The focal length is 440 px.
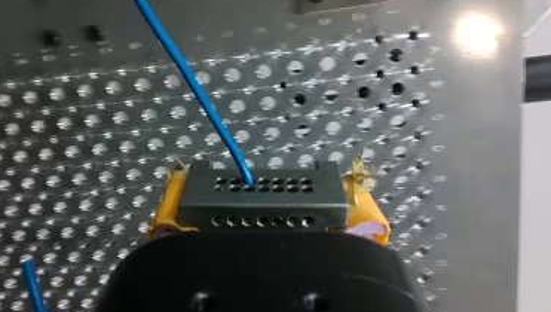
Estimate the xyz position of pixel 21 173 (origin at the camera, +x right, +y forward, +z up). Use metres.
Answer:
(-0.182, 0.315, -0.012)

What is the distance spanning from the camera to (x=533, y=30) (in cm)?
29.1

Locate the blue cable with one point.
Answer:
(184, 67)

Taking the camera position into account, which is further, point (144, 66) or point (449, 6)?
point (144, 66)

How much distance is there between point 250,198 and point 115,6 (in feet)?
0.70

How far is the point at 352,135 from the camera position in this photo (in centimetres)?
28.8

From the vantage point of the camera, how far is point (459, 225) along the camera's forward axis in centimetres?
29.8

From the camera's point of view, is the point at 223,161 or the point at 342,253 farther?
the point at 223,161

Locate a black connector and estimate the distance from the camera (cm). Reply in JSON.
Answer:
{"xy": [260, 204], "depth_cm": 11.4}

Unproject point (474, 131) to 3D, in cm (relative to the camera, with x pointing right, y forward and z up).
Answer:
(12.3, 28.1, 1.5)

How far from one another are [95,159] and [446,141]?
23.4 cm

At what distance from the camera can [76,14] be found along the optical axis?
0.922 feet

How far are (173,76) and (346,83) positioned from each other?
11.1 cm

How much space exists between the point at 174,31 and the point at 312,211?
203 millimetres

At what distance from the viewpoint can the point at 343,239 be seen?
8.7 centimetres

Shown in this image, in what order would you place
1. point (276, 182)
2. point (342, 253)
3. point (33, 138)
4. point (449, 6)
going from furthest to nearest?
point (33, 138) > point (449, 6) > point (276, 182) > point (342, 253)

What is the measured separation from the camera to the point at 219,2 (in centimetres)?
27.2

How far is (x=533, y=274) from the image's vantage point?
1.108 ft

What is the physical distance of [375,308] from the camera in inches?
2.82
